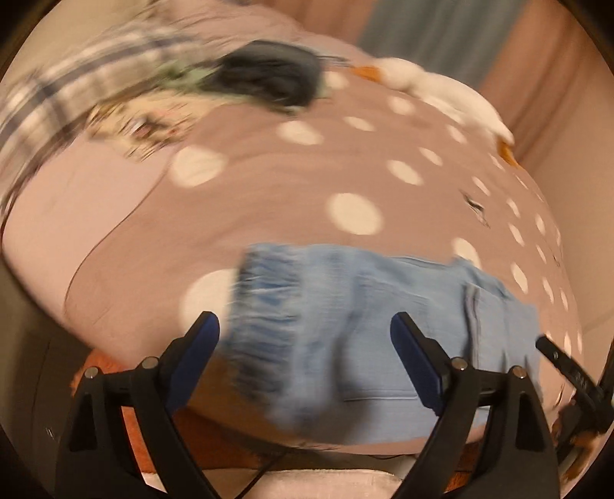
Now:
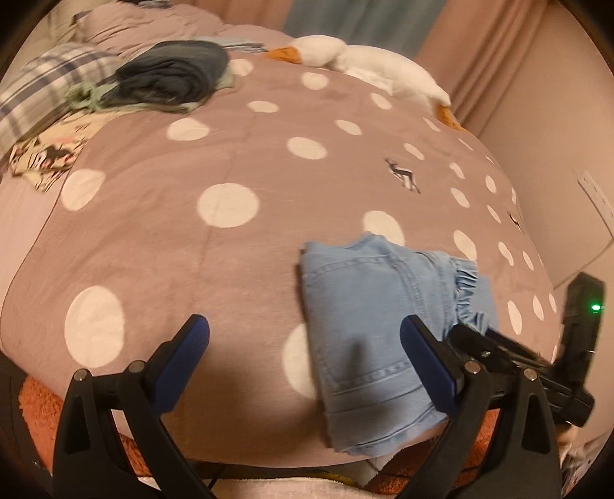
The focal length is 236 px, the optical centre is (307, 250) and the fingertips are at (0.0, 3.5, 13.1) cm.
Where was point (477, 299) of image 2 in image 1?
[525, 328]
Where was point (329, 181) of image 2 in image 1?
[426, 206]
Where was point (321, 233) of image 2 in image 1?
[427, 251]
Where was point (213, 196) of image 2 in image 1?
[342, 203]
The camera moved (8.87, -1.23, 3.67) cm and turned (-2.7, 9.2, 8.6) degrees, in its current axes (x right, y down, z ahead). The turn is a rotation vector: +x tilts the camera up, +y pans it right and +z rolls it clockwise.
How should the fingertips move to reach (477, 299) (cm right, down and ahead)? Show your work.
In image 1: (525, 328)
Lens distortion: too large to triangulate
Depth: about 24.7 cm
Right of the camera: about 22.5 cm
Down from the camera: about 6.5 cm
Offset = (right, down, depth) - fingertips = (22.5, 6.5, 24.7) - (0.0, 3.5, 13.1) = (22.5, 3.0, 11.6) cm
Would closing now pinch that exact spot? no
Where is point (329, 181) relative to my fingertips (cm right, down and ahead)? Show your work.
In image 1: (426, 206)
Lens distortion: too large to triangulate
Depth: about 31.7 cm
Right of the camera: about 3.0 cm
Down from the camera: about -9.6 cm
Offset = (right, down, depth) - fingertips = (3.0, -9.6, 31.7) - (0.0, 3.5, 13.1) = (3.0, -13.1, 18.6) cm
Would closing now pinch that exact spot? no
